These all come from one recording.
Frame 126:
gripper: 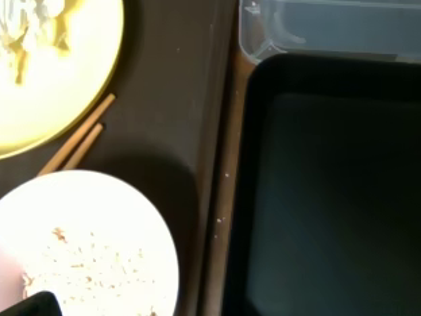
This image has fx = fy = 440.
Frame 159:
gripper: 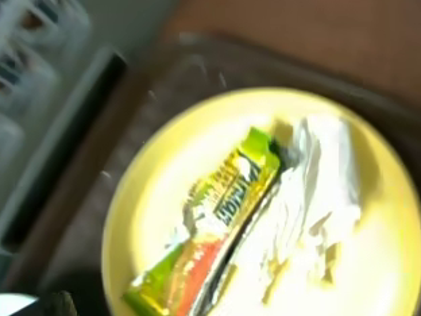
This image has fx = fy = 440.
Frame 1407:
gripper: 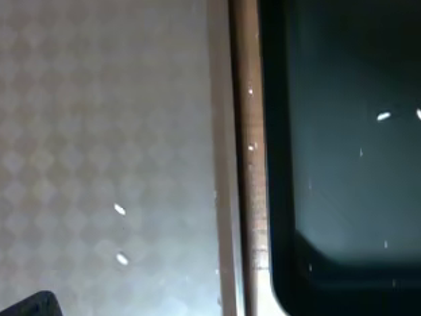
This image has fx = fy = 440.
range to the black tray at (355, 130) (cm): 22.3
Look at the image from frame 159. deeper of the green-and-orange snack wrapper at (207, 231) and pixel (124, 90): pixel (124, 90)
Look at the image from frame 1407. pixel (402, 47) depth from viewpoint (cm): 21.6
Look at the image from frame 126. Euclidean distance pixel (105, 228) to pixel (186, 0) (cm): 17.2
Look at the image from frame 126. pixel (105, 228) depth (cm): 28.2
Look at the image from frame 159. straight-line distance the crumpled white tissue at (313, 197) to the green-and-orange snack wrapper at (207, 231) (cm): 6.6
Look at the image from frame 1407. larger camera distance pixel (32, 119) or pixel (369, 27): pixel (32, 119)
